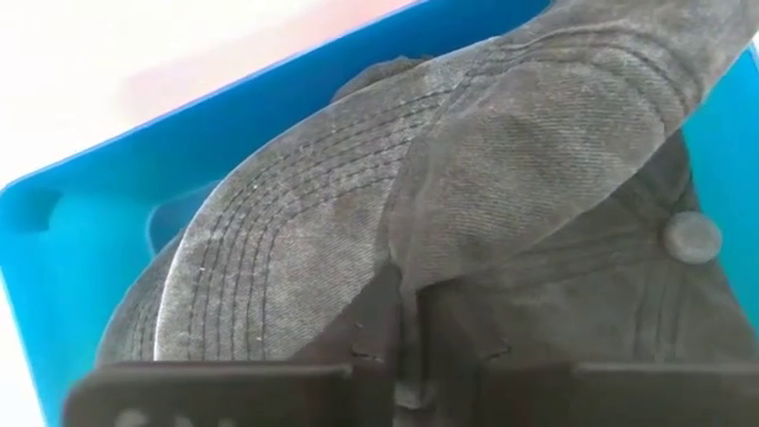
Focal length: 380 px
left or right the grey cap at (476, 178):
right
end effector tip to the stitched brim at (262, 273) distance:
0.04m
